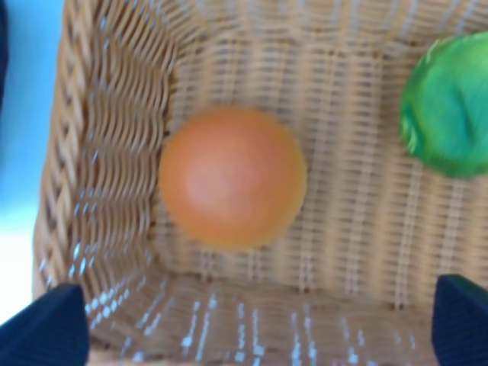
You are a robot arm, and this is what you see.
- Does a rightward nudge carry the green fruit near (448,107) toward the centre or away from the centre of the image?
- Away from the centre
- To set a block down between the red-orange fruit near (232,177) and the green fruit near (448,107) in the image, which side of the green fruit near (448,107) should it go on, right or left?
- Left
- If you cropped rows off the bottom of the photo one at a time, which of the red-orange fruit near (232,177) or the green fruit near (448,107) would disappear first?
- The red-orange fruit
